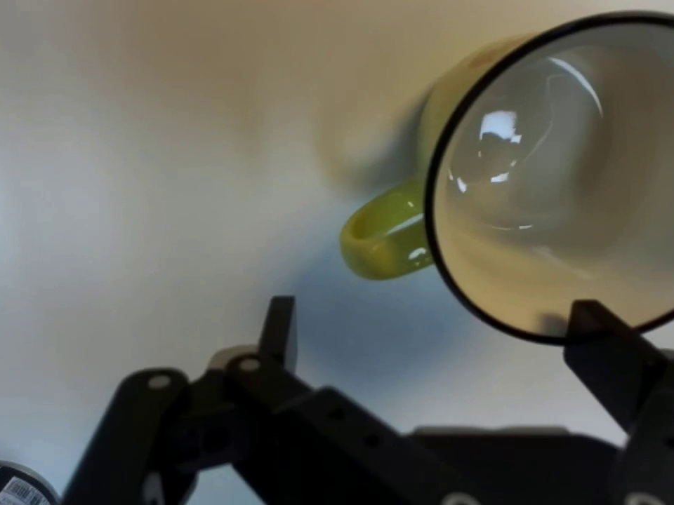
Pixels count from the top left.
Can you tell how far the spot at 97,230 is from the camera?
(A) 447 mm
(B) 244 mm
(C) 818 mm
(B) 244 mm

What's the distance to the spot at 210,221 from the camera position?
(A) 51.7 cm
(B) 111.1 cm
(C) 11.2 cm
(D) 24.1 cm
(D) 24.1 cm

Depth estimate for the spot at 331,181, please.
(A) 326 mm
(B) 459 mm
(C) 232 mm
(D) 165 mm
(C) 232 mm

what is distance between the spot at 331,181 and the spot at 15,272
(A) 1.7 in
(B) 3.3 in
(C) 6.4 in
(C) 6.4 in

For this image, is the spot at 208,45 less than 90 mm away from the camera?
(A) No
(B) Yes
(A) No

